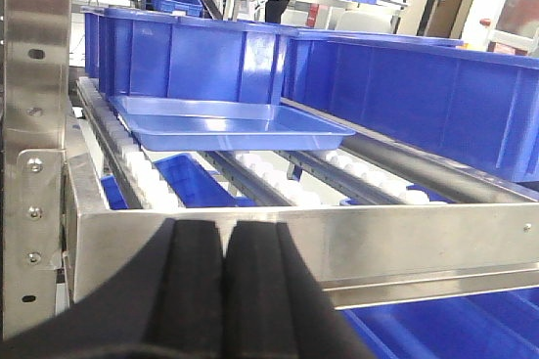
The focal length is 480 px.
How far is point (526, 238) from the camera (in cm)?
53.0
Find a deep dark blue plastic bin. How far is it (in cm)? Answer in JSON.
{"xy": [464, 105], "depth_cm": 73.9}
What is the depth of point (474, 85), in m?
0.72
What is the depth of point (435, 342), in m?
1.04
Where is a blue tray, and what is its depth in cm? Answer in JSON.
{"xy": [236, 122], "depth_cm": 84.3}
